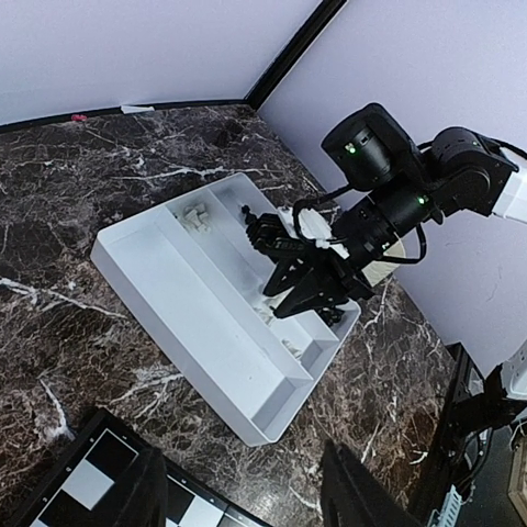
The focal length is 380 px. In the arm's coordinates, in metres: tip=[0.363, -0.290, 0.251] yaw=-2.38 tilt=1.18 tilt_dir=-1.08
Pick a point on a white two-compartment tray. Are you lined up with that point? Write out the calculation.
White two-compartment tray: pixel (192, 282)
Where the gripper would land, going straight down: (89, 492)
Error right in the picture ≈ 0.081 m
Error up in the picture ≈ 0.237 m
Picture right, in the arm's axes = (cos(yaw), sin(yaw)) = (cos(-2.38), sin(-2.38)) = (-0.724, -0.690)
Picture up, in the arm's axes = (-sin(yaw), cos(yaw)) = (0.690, -0.724)
Move = error right * picture right + error up * picture up = 0.081 * (-0.724, -0.690) + 0.237 * (0.690, -0.724) = (0.105, -0.227) m
Goal = tip + move = (0.363, -0.290) + (0.105, -0.227) = (0.468, -0.517) m
Distance to move = sqrt(0.105^2 + (-0.227)^2) = 0.250 m
Lined up (within 0.02 m)? 0.250 >= 0.02, so no
